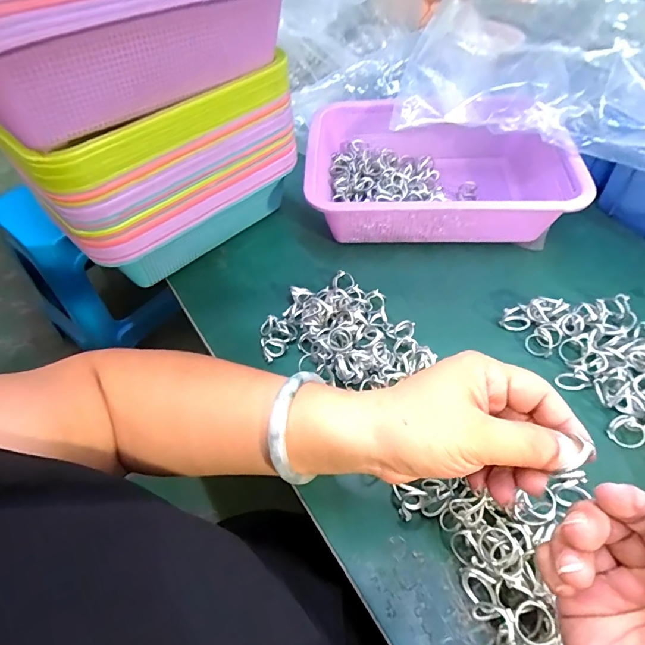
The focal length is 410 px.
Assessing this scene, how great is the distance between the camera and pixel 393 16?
695 millimetres

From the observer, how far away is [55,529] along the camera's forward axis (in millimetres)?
169

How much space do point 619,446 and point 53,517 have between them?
0.39 metres

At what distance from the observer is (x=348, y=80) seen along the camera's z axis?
0.57 meters

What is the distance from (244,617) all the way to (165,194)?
343mm

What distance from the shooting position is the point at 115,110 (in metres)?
0.35

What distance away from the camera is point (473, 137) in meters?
0.58

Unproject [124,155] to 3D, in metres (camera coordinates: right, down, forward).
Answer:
(-0.162, -0.137, 0.337)

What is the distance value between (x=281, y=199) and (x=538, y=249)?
326 millimetres

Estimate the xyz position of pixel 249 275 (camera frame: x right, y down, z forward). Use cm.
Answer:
(-8.4, -5.5, 47.7)

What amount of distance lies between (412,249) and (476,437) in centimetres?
34.0

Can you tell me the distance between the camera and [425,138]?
581 millimetres

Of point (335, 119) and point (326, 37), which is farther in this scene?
point (326, 37)

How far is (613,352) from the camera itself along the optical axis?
0.38 meters

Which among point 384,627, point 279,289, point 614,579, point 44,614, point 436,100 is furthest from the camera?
point 436,100

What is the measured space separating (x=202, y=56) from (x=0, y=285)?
1.55m

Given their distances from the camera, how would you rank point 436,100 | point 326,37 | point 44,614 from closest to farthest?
point 44,614, point 436,100, point 326,37

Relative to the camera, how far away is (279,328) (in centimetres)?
41.6

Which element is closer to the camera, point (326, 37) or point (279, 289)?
point (279, 289)

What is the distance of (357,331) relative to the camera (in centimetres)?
40.3

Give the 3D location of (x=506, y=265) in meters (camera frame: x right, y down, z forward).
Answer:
(0.210, -0.066, 0.472)

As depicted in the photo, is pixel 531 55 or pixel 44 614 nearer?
pixel 44 614

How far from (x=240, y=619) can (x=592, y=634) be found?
16.2cm
